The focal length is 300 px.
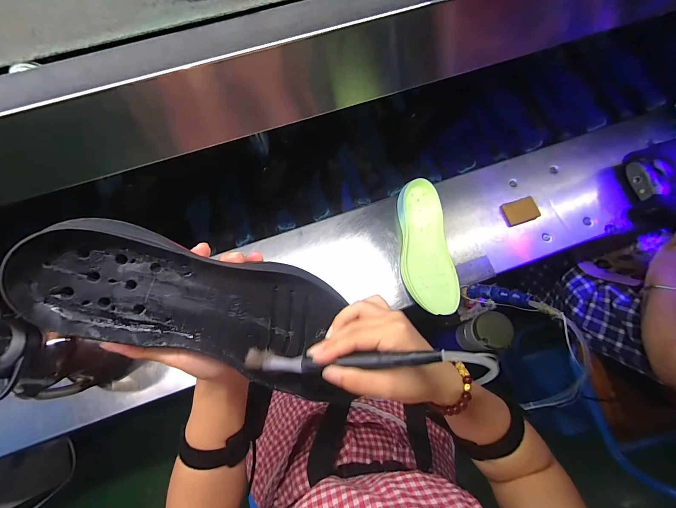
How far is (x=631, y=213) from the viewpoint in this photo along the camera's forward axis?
2.173ft

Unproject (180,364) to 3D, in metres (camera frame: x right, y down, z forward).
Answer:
(-0.135, 0.094, 0.256)

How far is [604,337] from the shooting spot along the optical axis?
713 millimetres

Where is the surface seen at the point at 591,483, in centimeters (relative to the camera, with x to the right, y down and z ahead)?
(104.8, 95.0, 123.8)

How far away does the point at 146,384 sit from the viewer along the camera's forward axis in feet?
1.85

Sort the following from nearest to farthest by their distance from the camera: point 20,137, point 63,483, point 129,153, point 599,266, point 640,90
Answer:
point 20,137
point 129,153
point 599,266
point 640,90
point 63,483

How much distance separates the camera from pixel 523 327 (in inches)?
41.57

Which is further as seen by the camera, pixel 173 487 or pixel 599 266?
pixel 599 266

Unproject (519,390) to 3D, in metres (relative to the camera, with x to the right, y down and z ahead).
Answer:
(0.722, 0.541, 1.186)

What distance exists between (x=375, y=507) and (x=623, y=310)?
75.3 centimetres

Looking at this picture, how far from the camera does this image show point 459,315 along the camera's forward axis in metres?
0.67

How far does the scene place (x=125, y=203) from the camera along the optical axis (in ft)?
2.00

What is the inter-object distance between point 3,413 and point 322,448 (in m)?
0.62

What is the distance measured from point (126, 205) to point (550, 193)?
3.022ft

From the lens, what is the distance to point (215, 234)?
29.84 inches

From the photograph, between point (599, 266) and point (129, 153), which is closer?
point (129, 153)

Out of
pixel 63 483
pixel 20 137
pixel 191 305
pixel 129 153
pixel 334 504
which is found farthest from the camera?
pixel 63 483

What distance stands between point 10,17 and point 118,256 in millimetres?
247

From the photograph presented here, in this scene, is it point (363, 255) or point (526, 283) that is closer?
point (363, 255)

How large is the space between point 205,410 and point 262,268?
15.9 centimetres

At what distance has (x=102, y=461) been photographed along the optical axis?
1.17m

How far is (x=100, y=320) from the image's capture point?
9.27 inches

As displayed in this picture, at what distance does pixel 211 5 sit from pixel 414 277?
508 mm
